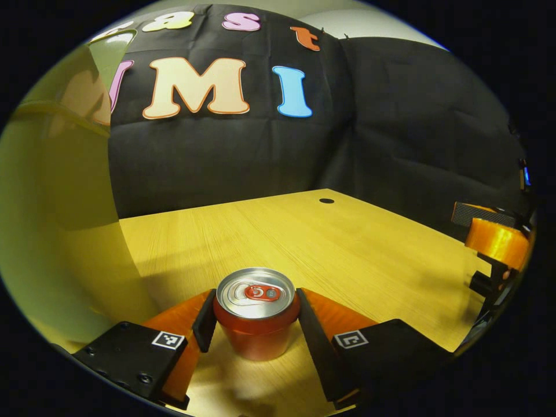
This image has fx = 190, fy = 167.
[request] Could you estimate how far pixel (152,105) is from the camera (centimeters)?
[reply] 36.3 cm
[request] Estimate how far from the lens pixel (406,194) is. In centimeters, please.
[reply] 68.5 cm
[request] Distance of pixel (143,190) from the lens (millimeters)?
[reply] 451 mm
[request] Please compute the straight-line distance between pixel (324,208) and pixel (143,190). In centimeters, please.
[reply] 57.6 cm
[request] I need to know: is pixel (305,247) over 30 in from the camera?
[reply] no
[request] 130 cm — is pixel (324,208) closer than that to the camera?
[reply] yes
